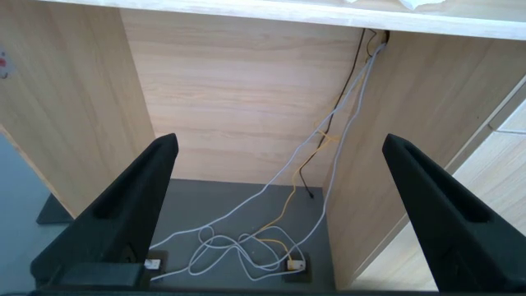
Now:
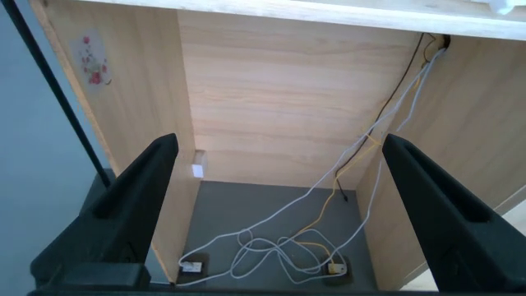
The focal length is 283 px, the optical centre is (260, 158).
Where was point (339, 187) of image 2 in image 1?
[303, 184]
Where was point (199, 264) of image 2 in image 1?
[157, 261]
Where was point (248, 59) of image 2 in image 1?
[196, 56]
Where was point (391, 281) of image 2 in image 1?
[345, 276]
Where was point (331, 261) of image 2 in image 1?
[289, 258]
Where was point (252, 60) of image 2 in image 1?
[200, 56]
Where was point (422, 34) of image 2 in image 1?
[364, 30]
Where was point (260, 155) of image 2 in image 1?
[222, 153]
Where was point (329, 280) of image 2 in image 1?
[288, 277]
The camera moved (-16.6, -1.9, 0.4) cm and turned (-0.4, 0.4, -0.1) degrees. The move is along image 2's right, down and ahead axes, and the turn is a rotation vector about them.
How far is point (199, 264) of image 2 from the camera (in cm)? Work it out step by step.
Match in image 1: (157, 261)
Lens distortion: small
With the camera's turn undone = (157, 261) rotated by (0.4, -0.4, 0.1) degrees = (155, 259)
Shift in x = 155 − 199 = -44 px
Pixels from centre = 155 − 260 = -105 px
Depth = (focal length × move right − pixels from centre × move ahead) ÷ shift = (283 × (-16.6) − (-105) × 0.4) ÷ (-44) = (-4697.8 − (-42)) ÷ (-44) = -4655.8 ÷ (-44) = 105.8 cm
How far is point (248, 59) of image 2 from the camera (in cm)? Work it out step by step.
Match in image 1: (196, 56)
Lens distortion: small
With the camera's turn undone = (196, 56) rotated by (0.4, -0.4, 0.1) degrees = (194, 53)
Shift in x = 194 − 248 = -54 px
Pixels from centre = 194 − 260 = -66 px
Depth = (focal length × move right − pixels from centre × move ahead) ÷ shift = (283 × (-16.6) − (-66) × 0.4) ÷ (-54) = (-4697.8 − (-26.4)) ÷ (-54) = -4671.4 ÷ (-54) = 86.5 cm
